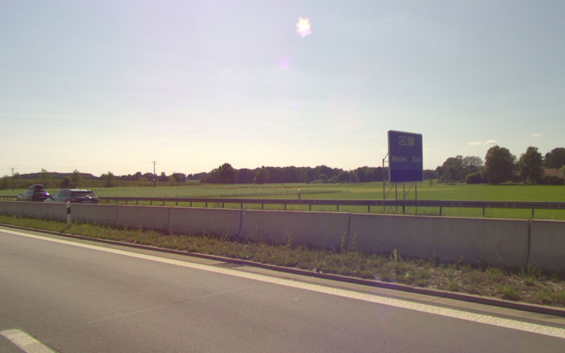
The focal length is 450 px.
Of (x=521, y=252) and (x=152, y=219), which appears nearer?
(x=521, y=252)

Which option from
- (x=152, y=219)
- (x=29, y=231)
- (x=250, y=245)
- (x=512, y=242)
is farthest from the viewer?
(x=29, y=231)

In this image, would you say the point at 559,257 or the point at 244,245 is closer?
the point at 559,257

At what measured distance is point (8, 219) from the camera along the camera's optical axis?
24.2 m

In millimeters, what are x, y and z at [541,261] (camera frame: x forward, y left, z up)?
(6472, -3921, -1240)

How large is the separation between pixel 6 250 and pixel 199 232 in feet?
16.3

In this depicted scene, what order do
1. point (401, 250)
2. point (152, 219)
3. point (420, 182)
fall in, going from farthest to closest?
point (420, 182) > point (152, 219) > point (401, 250)

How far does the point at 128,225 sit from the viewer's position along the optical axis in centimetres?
1562

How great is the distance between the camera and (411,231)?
26.6 ft

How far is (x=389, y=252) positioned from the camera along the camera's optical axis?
8.25 m

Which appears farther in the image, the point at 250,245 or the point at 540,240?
the point at 250,245

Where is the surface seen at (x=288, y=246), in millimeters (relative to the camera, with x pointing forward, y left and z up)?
(9874, -135, -1502)

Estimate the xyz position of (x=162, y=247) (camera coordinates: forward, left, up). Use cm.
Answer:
(1180, 310, -179)

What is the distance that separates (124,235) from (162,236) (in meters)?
1.37

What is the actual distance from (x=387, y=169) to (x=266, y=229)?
521 inches

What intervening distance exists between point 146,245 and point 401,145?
15.4 meters

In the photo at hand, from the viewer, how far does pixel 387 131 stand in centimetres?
2267

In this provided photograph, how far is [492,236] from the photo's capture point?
708 centimetres

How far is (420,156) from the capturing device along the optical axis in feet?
82.8

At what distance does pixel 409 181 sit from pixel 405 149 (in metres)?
1.76

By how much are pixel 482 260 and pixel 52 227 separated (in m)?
16.7

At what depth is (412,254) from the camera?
7898mm

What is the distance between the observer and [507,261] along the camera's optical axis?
6.76 m
